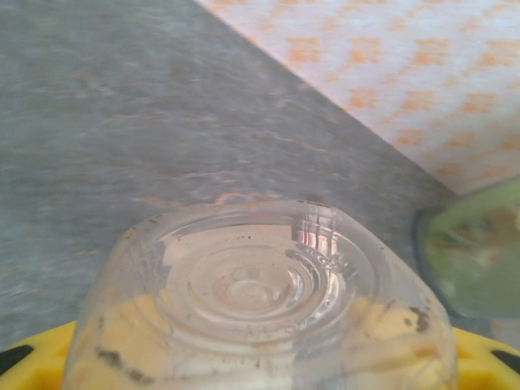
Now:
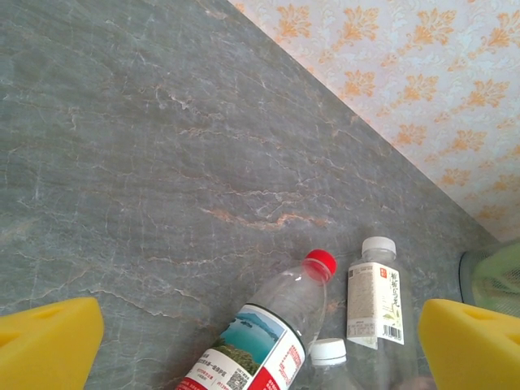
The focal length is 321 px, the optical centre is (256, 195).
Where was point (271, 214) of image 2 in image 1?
[209, 195]
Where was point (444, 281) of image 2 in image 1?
[398, 241]
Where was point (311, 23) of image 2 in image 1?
out of view
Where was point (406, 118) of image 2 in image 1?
[355, 82]
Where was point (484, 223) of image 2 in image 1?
[443, 180]
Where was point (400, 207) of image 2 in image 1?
[353, 173]
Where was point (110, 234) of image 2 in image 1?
[30, 234]
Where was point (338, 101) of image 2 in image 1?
[284, 70]
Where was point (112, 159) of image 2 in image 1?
[27, 158]
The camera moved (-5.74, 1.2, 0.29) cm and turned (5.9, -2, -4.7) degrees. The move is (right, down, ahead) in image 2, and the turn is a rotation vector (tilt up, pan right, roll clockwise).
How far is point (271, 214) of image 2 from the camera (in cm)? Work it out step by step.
Match in image 1: (209, 195)
Lens distortion: small
Without the rotation = (209, 195) rotated by (-5.9, 2, 4.7) degrees = (219, 225)
Shift in x = 219 - 271 = -52 px
Pixels from centre = 219 - 256 = -37 px
Depth = (focal length * move right - pixels from centre * move ahead) / shift = (321 * (-5.74) - (-37) * 0.29) / (-52) = (-1842.54 - (-10.73)) / (-52) = -1831.81 / (-52) = 35.2 cm
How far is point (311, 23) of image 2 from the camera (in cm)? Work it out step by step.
Match in image 1: out of view, so can't triangulate
Depth by eye ~ 45.9 cm
